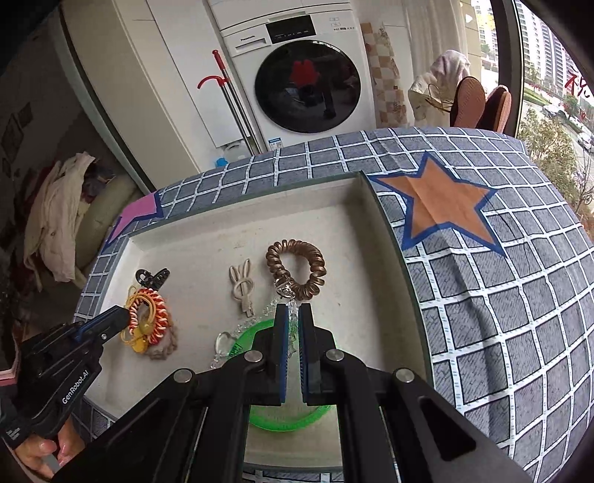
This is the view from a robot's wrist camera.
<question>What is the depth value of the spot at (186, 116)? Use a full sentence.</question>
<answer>The camera is separated from the spot at (186, 116) by 32 inches.</answer>
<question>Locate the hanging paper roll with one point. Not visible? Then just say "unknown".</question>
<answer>unknown</answer>
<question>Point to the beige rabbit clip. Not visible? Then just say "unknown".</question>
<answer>(243, 288)</answer>
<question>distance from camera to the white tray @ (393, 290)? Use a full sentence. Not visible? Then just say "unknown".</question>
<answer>Along the camera's viewing axis, the white tray @ (393, 290) is 5 inches out.</answer>
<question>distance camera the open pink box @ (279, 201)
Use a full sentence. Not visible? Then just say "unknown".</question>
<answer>unknown</answer>
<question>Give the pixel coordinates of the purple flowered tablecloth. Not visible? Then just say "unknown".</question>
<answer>unknown</answer>
